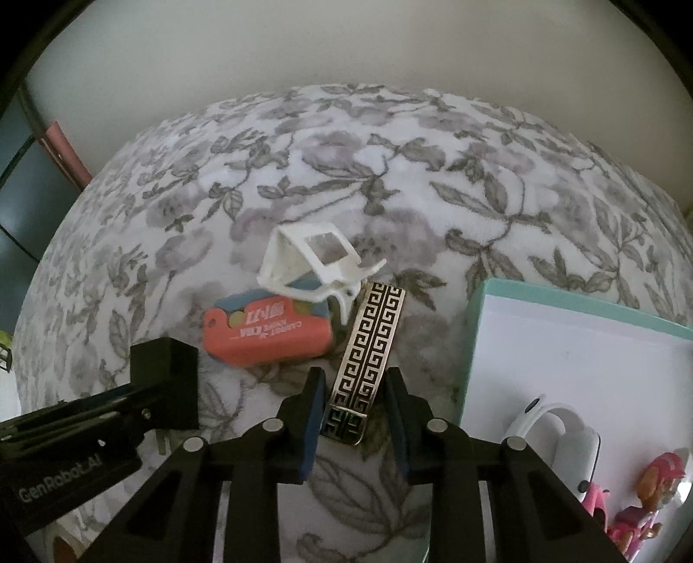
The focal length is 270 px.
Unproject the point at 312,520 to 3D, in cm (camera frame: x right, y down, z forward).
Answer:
(-1.9, 10.7, 10.0)

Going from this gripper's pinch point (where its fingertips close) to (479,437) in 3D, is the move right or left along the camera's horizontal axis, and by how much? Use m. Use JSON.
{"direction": "right", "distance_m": 0.060}

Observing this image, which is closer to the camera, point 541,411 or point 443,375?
point 541,411

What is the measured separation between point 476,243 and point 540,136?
8.49 inches

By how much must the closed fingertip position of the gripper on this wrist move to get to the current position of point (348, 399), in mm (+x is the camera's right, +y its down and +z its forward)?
(-3, 5, -18)

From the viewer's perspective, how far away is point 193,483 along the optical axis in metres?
0.049

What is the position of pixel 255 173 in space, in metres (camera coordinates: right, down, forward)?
(-0.087, -0.120, 0.211)

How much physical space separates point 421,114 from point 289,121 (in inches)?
5.88

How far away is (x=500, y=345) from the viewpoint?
4.81 inches

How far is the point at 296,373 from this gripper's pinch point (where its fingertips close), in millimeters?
30

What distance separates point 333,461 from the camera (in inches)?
4.47

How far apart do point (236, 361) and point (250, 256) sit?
0.248 feet

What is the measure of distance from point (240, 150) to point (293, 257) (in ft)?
0.710

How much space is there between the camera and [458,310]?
0.449 feet

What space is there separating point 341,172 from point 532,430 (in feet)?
0.708

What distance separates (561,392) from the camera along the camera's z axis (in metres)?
0.105

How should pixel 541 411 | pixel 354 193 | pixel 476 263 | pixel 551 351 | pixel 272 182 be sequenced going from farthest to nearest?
pixel 272 182
pixel 354 193
pixel 476 263
pixel 551 351
pixel 541 411

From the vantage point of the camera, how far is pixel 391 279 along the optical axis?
0.149 meters

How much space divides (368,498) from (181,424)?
0.342 feet

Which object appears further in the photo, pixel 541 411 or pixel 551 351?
pixel 551 351

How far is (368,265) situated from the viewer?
0.154m

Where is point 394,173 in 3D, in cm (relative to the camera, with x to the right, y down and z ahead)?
(3.3, -10.1, 18.4)

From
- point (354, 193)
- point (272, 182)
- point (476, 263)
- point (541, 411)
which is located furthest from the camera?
point (272, 182)

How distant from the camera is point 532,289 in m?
0.106

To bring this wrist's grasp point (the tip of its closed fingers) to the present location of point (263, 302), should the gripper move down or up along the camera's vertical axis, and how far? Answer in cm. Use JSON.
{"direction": "up", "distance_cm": 3.8}

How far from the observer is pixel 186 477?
0.050 metres

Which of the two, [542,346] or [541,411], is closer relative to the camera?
[541,411]
